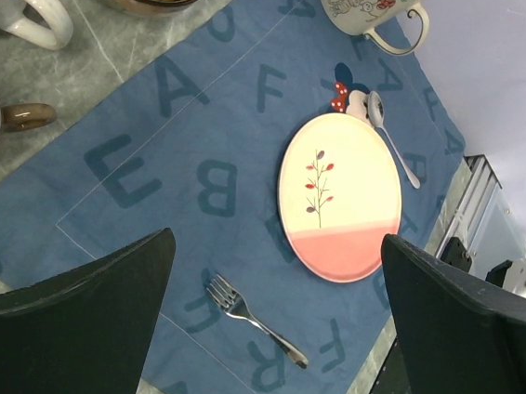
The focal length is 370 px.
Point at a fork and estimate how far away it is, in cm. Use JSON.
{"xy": [229, 299], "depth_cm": 36.0}
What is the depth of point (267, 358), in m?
0.384
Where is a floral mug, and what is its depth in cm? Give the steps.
Position in the image: (359, 0)
Opposite edges: (326, 13), (427, 13)
Size in pixels = 427 − 326 = 101 px
Physical size ≈ 12.4 cm
Depth = focal length × physical size / size in pixels = 370 × 12.4 / 101 = 45.4 cm
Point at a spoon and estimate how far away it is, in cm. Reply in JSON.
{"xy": [375, 104], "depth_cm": 50.1}
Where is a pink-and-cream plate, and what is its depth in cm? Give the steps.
Position in the image: (340, 190)
Opposite edges: (339, 113), (339, 282)
Size in pixels = 282 − 113 = 169 px
Physical size ≈ 20.9 cm
Depth = focal length × physical size / size in pixels = 370 × 20.9 / 169 = 45.8 cm
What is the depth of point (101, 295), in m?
0.095
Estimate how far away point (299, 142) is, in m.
0.422
